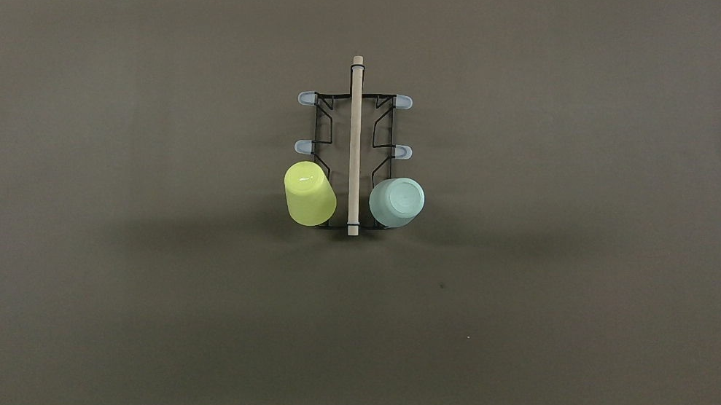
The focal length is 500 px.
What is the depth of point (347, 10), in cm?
88.9
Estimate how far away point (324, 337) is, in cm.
82.3
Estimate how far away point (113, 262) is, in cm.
83.0
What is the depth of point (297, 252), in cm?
83.9
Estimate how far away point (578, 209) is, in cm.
84.7
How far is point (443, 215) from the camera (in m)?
0.847
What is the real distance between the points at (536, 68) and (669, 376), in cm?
55.4
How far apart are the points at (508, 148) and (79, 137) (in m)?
0.738
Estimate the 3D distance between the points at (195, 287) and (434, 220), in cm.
41.6
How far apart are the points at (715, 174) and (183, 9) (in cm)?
96.5
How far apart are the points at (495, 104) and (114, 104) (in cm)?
66.2
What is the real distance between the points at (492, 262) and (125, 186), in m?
0.634
